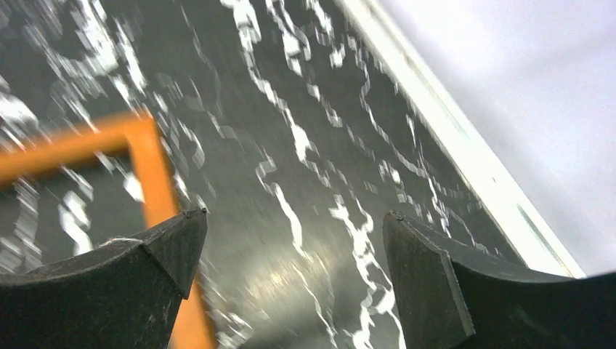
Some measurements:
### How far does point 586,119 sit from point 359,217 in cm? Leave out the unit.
18.0

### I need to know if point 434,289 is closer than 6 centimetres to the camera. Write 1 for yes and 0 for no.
0

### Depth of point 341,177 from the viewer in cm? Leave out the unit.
25.8

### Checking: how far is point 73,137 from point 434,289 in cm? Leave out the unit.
26.4

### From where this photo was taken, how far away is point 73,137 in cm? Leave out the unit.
23.4

